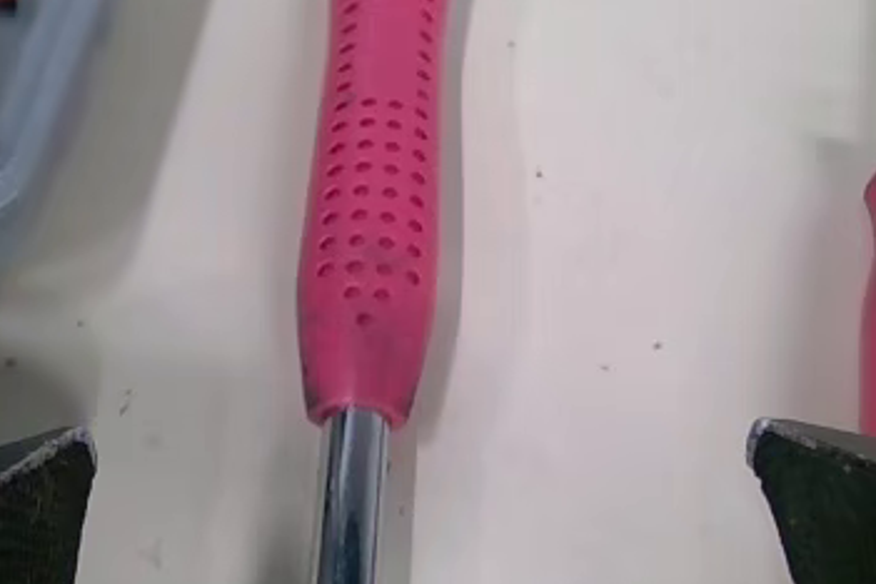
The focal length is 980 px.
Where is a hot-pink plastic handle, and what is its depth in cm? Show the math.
Pixel: (368, 270)
Edges: (313, 165), (438, 173)
Apparent size = √((438 − 313)² + (173 − 165)²) = 125 px
Real size ≈ 2.0 cm
Depth = focal length × real size / apparent size = 980 × 2.0 / 125 = 15.7 cm
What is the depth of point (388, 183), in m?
0.150
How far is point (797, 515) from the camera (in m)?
0.094
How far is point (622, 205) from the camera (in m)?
0.171
